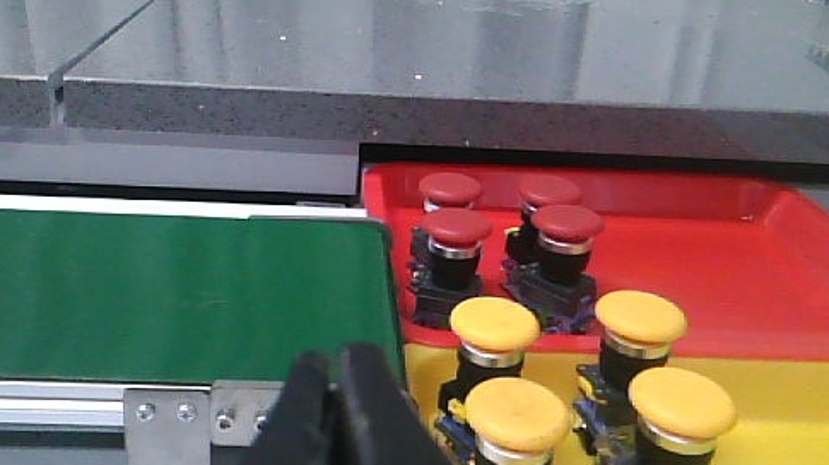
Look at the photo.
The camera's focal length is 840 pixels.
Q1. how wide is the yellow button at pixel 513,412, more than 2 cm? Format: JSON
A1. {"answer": true}

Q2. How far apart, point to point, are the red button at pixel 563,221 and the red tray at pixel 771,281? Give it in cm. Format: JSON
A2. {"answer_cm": 19.8}

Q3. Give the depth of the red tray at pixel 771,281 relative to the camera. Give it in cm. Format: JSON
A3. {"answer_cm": 56.2}

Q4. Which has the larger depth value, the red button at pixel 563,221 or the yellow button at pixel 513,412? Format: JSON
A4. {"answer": "red button"}

